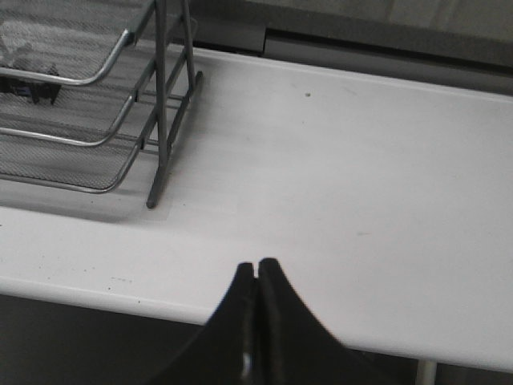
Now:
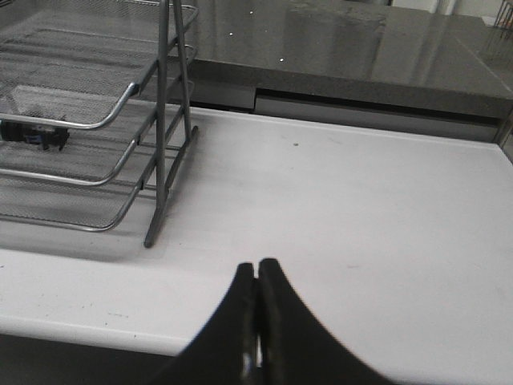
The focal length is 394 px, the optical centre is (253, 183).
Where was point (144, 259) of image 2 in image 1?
[147, 220]
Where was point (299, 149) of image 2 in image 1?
[311, 100]
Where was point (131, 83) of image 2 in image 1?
[125, 31]
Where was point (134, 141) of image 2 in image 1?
[131, 97]
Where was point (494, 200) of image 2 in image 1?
out of view
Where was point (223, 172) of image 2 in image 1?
[229, 125]
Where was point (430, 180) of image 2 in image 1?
[449, 138]
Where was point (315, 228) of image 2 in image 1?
[325, 190]
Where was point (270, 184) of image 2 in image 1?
[279, 140]
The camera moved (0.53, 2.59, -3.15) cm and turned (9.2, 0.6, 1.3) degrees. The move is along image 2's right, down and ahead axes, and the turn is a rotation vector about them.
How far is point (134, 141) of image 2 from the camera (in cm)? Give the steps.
In image 1: (131, 97)
Lens distortion: small
With the camera's turn undone = (131, 97) rotated by (-9.2, -0.6, -1.3) degrees = (128, 164)
Disparity in y = 164 - 141 = 23 px
Pixels from centre = 164 - 183 = -19 px
Depth = (focal length * move down - pixels from centre * move ahead) / disparity = (394 * 2.59 - (-19) * (-3.15)) / 23 = (1020.46 - 59.85) / 23 = 960.61 / 23 = 41.8 cm
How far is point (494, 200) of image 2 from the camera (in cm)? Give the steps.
In image 1: out of view, so can't triangulate
Depth by eye ~ 60.3 cm
